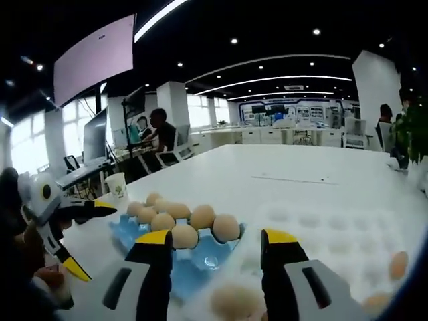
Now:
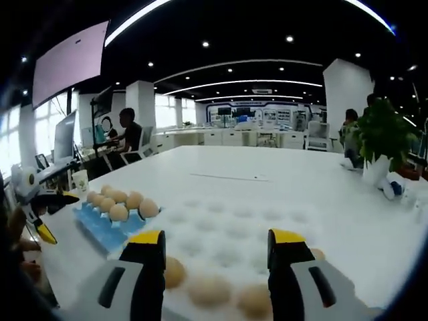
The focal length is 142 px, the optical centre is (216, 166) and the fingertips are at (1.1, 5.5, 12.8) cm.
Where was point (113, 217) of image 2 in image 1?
[177, 243]
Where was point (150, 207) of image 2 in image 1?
[228, 225]
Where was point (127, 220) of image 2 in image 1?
[197, 245]
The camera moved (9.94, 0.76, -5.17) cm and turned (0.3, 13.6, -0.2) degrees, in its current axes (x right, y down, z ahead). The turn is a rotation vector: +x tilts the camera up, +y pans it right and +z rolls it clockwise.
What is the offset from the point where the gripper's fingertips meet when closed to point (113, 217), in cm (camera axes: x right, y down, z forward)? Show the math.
In image 1: (177, 243)
Lens distortion: too large to triangulate
Depth by eye ≈ 19.7 cm
Right of the camera ≈ -19.0 cm
Down from the camera ≈ 9.6 cm
From the fingertips = (right, down, depth) - fingertips = (-19.0, 9.6, 19.7) - (1.1, 5.5, 12.8) = (-20.1, 4.1, 6.9) cm
Is that point where the fingertips would close? no
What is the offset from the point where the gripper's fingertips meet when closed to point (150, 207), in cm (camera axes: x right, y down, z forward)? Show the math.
In image 1: (228, 225)
Lens distortion: too large to triangulate
Depth by eye ≈ 23.7 cm
Right of the camera ≈ -12.4 cm
Down from the camera ≈ 7.8 cm
From the fingertips = (right, down, depth) - fingertips = (-12.4, 7.8, 23.7) - (1.1, 5.5, 12.8) = (-13.5, 2.3, 10.9) cm
Is that point where the fingertips would close? no
